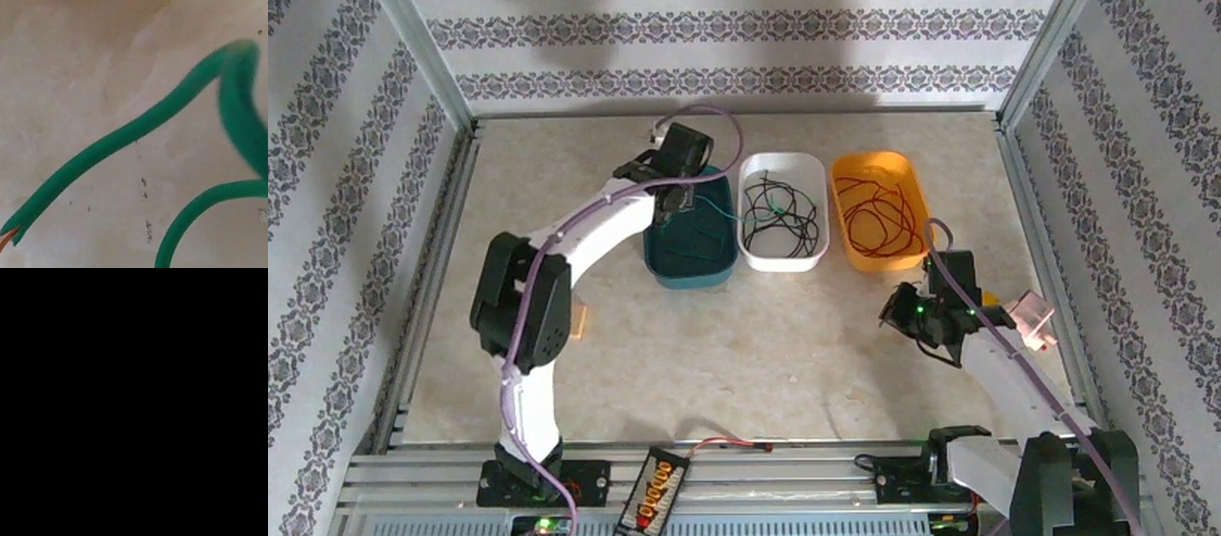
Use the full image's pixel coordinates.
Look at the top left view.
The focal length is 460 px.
How much distance separates the camera from the spot at pixel (x=103, y=230)?
A. 6.4 inches
B. 3.2 inches
C. 1.6 inches
A.
The spot at pixel (x=43, y=157) is how far from the camera?
A. 4.8 inches
B. 9.9 inches
C. 14.2 inches
D. 6.9 inches
D.
What's the length of the vector from the spot at pixel (x=260, y=197) to the spot at pixel (x=43, y=157)?
A. 3.3 inches
B. 5.4 inches
C. 2.0 inches
A.
Which has the larger depth value, the spot at pixel (x=233, y=186) or the spot at pixel (x=76, y=134)?
A. the spot at pixel (x=76, y=134)
B. the spot at pixel (x=233, y=186)
A.
Estimate how far from the lens the spot at pixel (x=260, y=197) is.
A. 1.4 inches
B. 10.7 inches
C. 5.4 inches
D. 2.7 inches
C.
Where along the depth axis is the spot at pixel (x=186, y=97), counting from the camera?
A. 5.9 inches
B. 26.9 inches
C. 12.6 inches
A.
How far back from the lens is the spot at pixel (x=170, y=103)?
A. 2.3 inches
B. 3.7 inches
C. 1.4 inches
D. 6.0 inches
D.
Next, the distance between the spot at pixel (x=170, y=103) and the spot at pixel (x=186, y=97). [inches]
0.2 inches
